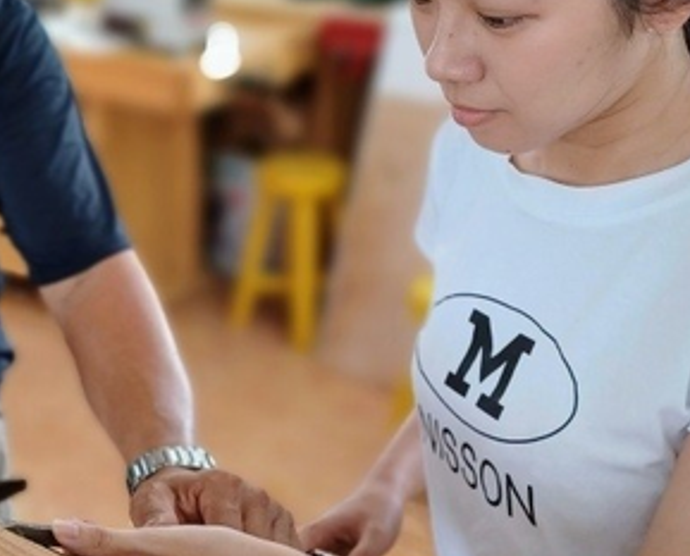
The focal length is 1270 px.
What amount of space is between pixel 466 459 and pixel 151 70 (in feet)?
8.52

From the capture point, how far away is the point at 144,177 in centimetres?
414

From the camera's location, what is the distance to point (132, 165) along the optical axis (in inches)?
161

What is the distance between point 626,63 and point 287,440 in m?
2.46

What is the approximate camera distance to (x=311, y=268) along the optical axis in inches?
153

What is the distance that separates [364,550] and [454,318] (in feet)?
0.94

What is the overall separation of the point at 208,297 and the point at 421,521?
2.77 meters

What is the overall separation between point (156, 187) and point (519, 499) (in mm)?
3223

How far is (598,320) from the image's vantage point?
101cm

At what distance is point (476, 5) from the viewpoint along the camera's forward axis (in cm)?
93

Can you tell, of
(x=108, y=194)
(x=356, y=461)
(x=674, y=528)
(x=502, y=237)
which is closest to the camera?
(x=674, y=528)

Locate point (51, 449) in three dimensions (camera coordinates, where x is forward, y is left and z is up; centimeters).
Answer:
(320, 75, -44)

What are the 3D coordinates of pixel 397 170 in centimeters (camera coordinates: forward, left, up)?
(363, -14, 31)

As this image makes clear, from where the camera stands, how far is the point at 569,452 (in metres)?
1.04

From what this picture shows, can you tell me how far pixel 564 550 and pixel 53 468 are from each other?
2.22 meters

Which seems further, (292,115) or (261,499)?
(292,115)

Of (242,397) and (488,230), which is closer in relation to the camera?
(488,230)

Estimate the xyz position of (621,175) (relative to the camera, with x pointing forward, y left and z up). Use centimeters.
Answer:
(103, -22, 8)

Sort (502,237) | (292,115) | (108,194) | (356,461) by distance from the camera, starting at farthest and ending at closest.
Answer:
(292,115)
(356,461)
(108,194)
(502,237)

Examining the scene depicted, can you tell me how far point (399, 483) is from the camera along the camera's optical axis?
4.34 feet

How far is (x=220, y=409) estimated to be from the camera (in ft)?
11.4

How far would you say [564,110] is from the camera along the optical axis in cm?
97

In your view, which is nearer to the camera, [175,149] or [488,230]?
[488,230]
